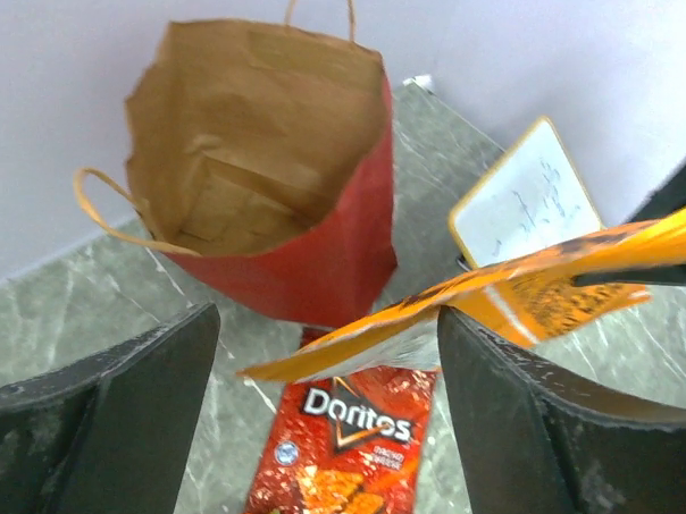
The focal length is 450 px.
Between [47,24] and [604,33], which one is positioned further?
[604,33]

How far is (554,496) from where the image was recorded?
0.07m

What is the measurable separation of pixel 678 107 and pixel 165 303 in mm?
750

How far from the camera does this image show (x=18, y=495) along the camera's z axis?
0.06 meters

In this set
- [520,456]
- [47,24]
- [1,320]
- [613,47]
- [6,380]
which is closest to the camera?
[520,456]

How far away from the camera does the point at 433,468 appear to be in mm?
503

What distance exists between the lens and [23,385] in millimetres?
82

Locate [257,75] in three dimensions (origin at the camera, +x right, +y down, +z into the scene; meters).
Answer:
(-0.098, -0.209, 0.511)

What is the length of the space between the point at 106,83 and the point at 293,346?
36.2 cm

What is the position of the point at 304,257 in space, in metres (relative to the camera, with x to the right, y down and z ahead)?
(-0.031, 0.000, 0.368)

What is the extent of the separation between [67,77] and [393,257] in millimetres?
415

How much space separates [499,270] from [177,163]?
1.757 feet

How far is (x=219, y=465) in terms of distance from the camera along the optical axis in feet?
1.55

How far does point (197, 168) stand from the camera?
0.63 metres

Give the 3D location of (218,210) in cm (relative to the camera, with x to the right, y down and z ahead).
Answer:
(-18.0, -6.7, 64.7)

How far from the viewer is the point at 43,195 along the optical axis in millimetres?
512

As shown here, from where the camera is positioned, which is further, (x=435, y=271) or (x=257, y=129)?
(x=435, y=271)

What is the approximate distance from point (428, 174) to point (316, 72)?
0.32 meters

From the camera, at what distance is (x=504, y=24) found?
74.1 centimetres

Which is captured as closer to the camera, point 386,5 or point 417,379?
point 417,379

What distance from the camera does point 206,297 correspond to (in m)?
0.58

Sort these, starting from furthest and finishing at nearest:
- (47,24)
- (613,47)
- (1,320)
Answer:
(613,47), (1,320), (47,24)

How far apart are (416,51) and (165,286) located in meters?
0.61
